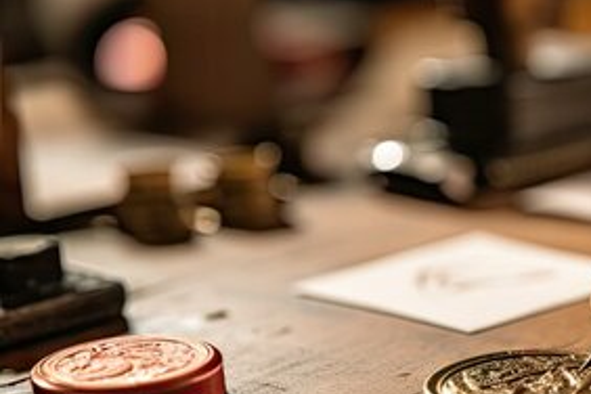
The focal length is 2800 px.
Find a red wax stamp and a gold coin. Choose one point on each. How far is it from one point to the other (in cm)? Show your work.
Red wax stamp: at (128, 384), depth: about 61.8 cm
Gold coin: at (535, 384), depth: about 63.4 cm
Gap across the image: about 8.9 cm
Depth gap = 63.4 - 61.8 = 1.6 cm
Straight-line distance = sqrt(gap across the image^2 + depth gap^2) = sqrt(8.9^2 + 1.6^2) = 9.0 cm
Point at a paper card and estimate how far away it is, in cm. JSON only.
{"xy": [462, 281], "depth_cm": 73.5}
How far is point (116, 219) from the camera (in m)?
0.826
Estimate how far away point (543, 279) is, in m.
0.733
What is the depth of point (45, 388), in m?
0.623
